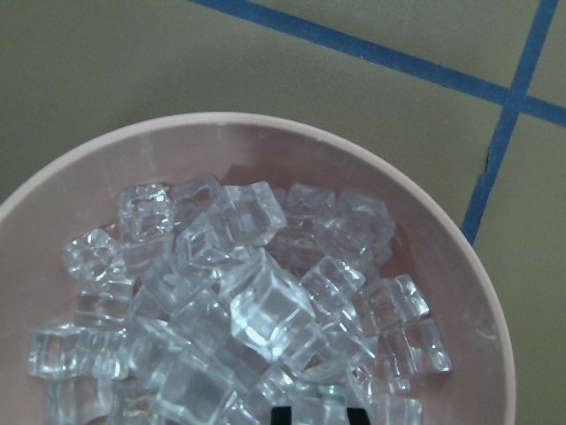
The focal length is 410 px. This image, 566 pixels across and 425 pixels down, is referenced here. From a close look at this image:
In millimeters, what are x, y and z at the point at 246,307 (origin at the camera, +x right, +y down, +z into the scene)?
(-16, 40, 170)

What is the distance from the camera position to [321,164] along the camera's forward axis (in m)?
0.153

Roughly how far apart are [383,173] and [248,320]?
82 millimetres

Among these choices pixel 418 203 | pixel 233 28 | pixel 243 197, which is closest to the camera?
pixel 418 203

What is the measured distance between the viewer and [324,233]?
0.176 meters

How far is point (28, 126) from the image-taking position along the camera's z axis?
0.225 meters

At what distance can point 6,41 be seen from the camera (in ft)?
0.728

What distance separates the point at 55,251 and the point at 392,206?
5.45 inches

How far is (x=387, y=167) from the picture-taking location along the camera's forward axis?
0.134m

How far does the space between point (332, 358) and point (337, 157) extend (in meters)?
0.088

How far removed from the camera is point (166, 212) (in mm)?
183

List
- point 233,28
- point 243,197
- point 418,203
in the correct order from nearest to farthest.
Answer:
point 418,203 < point 243,197 < point 233,28

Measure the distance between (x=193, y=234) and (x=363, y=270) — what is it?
7.7 cm

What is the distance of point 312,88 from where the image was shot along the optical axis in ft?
0.744

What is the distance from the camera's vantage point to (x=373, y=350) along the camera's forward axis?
0.182 meters

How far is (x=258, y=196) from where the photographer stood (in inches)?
6.82

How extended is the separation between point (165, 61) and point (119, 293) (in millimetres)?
126

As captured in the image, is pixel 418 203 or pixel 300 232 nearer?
pixel 418 203

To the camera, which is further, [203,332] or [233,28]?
[233,28]

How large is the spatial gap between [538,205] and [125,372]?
23.4 centimetres

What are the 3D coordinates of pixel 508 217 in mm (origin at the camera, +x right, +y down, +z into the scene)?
(129, 4, 234)

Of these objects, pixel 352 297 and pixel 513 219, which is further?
pixel 513 219

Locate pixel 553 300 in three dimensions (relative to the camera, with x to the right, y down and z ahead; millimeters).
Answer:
(157, 52, 238)
